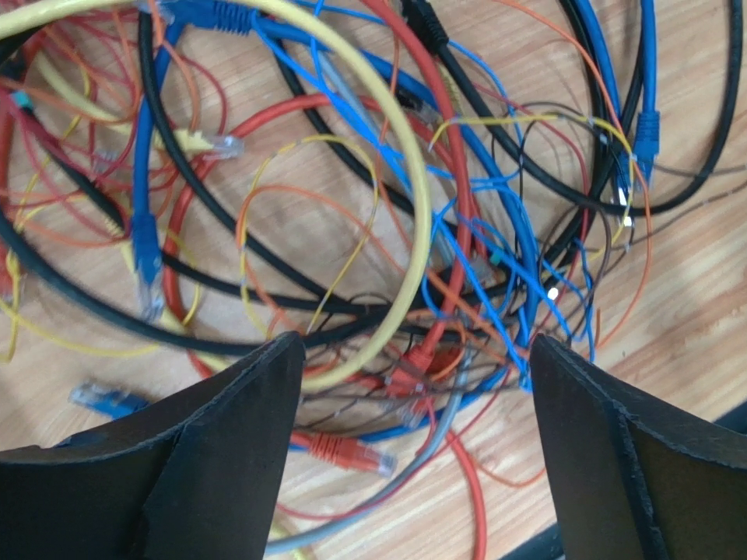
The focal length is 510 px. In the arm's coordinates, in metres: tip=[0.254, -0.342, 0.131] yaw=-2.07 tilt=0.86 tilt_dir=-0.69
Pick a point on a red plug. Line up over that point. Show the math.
Red plug: at (341, 452)
Where the gripper would land: (390, 328)
Offset right in the picture ≈ -0.016 m
Offset up in the picture ≈ -0.068 m
Picture right, in the arm's axes = (cos(yaw), sin(yaw)) = (cos(-2.07), sin(-2.07)) = (-0.479, -0.878)
Picture up, in the arm's axes = (-sin(yaw), cos(yaw)) = (0.878, -0.479)
Move = offset right · picture right + offset up · picture up = -0.016 · (-0.479, -0.878) + (-0.068) · (0.878, -0.479) = (-0.052, 0.047) m
Goal = tip + move = (0.254, -0.342) + (-0.052, 0.047) = (0.202, -0.295) m
Length of the move = √((-0.052)² + 0.047²) = 0.070 m
Lined up before the move (within 0.02 m)? 0.070 ≥ 0.02, so no
